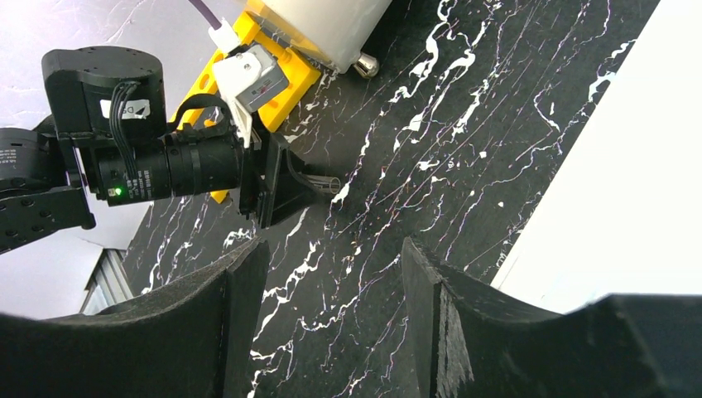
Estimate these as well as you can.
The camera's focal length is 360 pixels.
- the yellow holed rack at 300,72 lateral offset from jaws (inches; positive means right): -2.1
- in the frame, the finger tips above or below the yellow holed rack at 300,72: below
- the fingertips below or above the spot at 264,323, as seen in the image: above
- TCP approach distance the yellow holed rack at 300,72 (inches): 13.7
